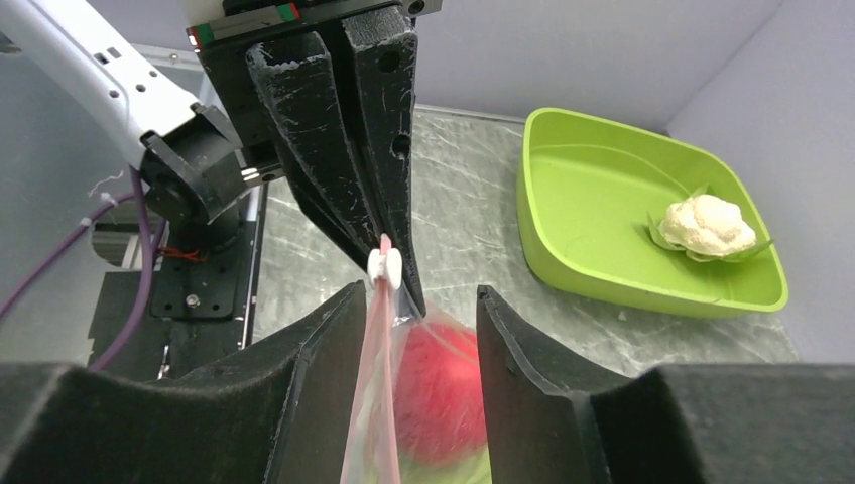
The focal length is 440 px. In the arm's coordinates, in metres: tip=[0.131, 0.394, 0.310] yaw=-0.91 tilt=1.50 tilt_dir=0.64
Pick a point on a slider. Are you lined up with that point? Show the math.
Slider: at (385, 267)
Going straight down, the gripper lands at: (398, 335)
Gap right in the image ≈ -0.010 m
Gap up in the image ≈ 0.014 m
Image right, in the arm's axes = (cos(yaw), sin(yaw)) = (cos(-0.91), sin(-0.91)) = (0.614, -0.790)
Image up, in the arm's axes = (-sin(yaw), cos(yaw)) = (0.790, 0.614)
Move = gap right × image right + gap up × image up = -0.010 × (0.614, -0.790) + 0.014 × (0.790, 0.614) = (0.005, 0.016) m
New position = tip + move = (0.131, 0.394) + (0.005, 0.016) = (0.136, 0.410) m
Distance to move = √(0.005² + 0.016²) = 0.017 m
Lined up (within 0.02 m)? 0.017 < 0.02, so yes
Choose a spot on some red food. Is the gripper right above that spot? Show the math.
Red food: at (439, 388)
Going straight down, the gripper lands at: (398, 335)
Gap right in the image ≈ 0.031 m
Gap up in the image ≈ -0.004 m
Image right, in the arm's axes = (cos(yaw), sin(yaw)) = (cos(-0.91), sin(-0.91)) = (0.614, -0.790)
Image up, in the arm's axes = (-sin(yaw), cos(yaw)) = (0.790, 0.614)
Move = gap right × image right + gap up × image up = 0.031 × (0.614, -0.790) + (-0.004) × (0.790, 0.614) = (0.016, -0.027) m
New position = tip + move = (0.131, 0.394) + (0.016, -0.027) = (0.147, 0.367) m
Distance to move = √(0.016² + (-0.027)²) = 0.031 m
Lined up (within 0.02 m)? 0.031 ≥ 0.02, so no
